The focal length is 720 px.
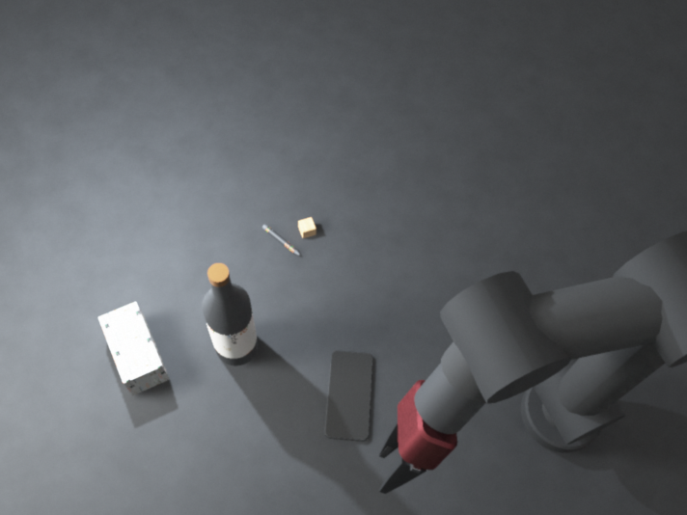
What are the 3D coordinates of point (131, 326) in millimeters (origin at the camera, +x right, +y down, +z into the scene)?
(-362, 118, 1227)

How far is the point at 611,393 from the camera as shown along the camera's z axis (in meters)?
1.00

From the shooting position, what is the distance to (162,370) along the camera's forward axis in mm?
1214

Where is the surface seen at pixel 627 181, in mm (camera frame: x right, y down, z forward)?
(585, -156, 1496)

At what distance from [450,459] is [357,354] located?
239 mm

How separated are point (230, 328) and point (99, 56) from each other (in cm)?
81.1

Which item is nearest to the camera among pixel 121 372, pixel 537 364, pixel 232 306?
pixel 537 364

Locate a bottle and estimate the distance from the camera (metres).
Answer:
[230, 318], 1.104 metres

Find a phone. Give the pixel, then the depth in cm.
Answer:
(349, 395), 125.4 cm

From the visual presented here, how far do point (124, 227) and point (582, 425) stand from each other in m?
0.90

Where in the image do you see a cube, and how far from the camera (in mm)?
(307, 228), 1382 mm

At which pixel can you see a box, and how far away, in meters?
(133, 348), 1.209 meters

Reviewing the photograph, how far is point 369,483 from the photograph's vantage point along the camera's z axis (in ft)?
3.92

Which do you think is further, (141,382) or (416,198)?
(416,198)

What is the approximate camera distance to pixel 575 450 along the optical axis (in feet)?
4.01

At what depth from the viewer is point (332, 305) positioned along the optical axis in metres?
1.34

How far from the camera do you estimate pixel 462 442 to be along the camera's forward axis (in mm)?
1235

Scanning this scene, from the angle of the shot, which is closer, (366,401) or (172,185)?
(366,401)

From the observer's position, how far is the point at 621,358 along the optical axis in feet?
2.94

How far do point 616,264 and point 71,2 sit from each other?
1.32m

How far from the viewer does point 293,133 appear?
1.52m
